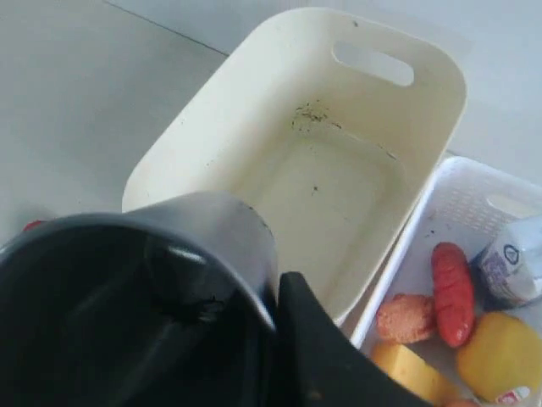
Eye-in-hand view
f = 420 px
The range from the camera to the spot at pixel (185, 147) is 33.2 centimetres.
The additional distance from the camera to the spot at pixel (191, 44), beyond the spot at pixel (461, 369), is 24.6 centimetres.
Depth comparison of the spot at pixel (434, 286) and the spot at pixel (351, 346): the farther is the spot at pixel (434, 286).
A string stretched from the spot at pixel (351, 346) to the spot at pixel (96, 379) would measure 8.9 centimetres.
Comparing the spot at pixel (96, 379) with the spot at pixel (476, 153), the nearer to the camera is the spot at pixel (96, 379).
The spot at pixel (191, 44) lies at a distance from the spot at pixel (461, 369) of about 47.4 centimetres.
